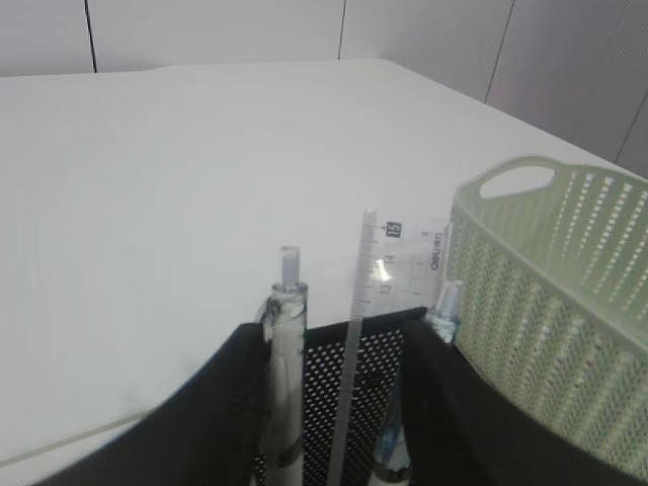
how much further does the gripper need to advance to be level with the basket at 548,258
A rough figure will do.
Something like 0.23 m.
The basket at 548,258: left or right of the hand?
Confirmed: right.
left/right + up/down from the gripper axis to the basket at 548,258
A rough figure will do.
You'd move 0.16 m to the right and 0.08 m down.
